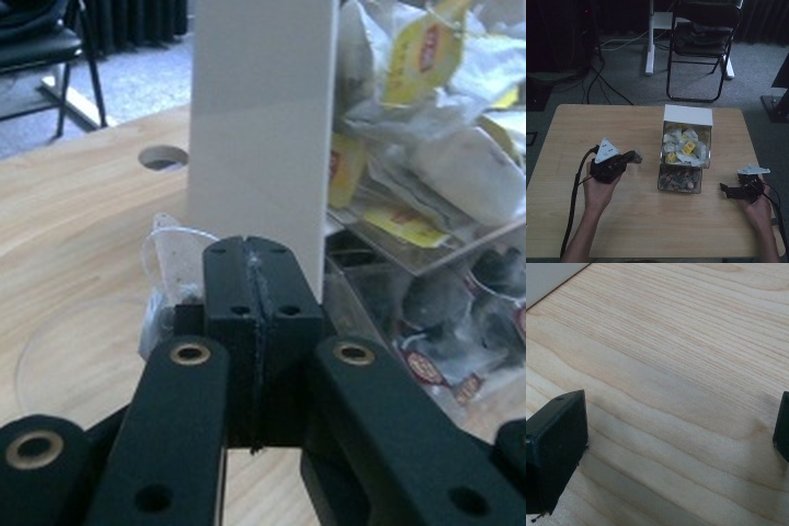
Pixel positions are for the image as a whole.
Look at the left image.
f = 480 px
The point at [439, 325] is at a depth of 23.7 centimetres.
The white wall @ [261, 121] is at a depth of 19.2 centimetres.
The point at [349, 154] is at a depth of 18.2 centimetres.
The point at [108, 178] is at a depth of 41.6 centimetres.
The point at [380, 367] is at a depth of 7.4 centimetres.
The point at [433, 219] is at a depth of 18.6 centimetres.
